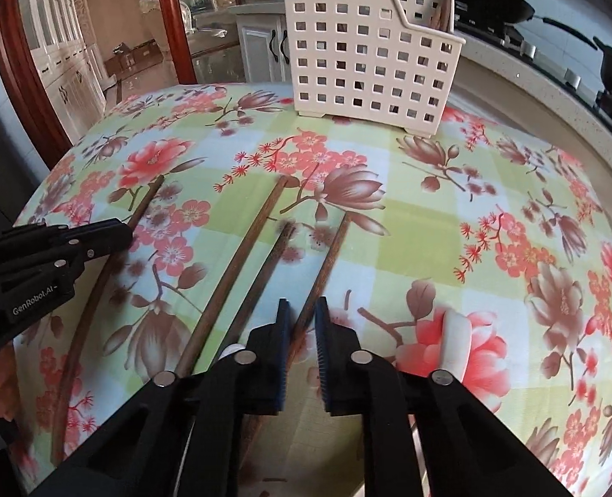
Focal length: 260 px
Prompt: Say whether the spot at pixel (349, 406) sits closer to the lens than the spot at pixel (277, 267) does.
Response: yes

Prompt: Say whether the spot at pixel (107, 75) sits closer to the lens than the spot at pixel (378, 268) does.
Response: no

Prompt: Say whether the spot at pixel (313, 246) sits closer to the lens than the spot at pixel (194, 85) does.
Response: yes

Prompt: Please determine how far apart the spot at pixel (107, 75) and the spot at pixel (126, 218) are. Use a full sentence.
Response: Going straight from the spot at pixel (107, 75) to the spot at pixel (126, 218) covers 543.1 cm.

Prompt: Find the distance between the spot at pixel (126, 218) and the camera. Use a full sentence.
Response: The estimated depth of the spot at pixel (126, 218) from the camera is 17.0 cm.

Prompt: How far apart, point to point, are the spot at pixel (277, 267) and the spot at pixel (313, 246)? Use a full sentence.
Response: The vector from the spot at pixel (277, 267) to the spot at pixel (313, 246) has a length of 2.5 cm.

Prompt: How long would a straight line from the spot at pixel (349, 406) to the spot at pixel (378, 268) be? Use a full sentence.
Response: The distance separating the spot at pixel (349, 406) and the spot at pixel (378, 268) is roughly 8.9 cm.

